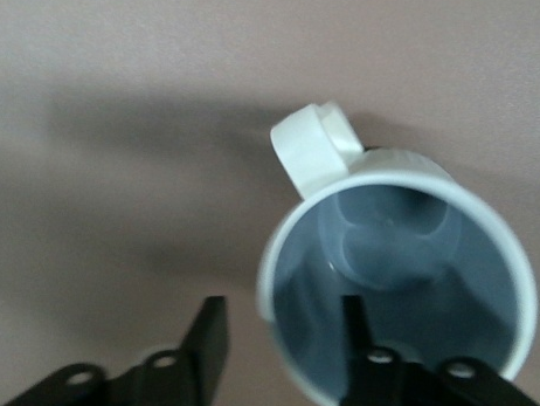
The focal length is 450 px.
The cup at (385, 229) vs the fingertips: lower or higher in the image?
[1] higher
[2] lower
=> 1
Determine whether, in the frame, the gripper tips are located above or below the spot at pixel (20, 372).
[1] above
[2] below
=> 1
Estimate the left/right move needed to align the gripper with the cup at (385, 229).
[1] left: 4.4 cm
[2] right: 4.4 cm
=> 2
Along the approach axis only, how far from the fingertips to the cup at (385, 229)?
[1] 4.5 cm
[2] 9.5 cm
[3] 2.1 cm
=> 1
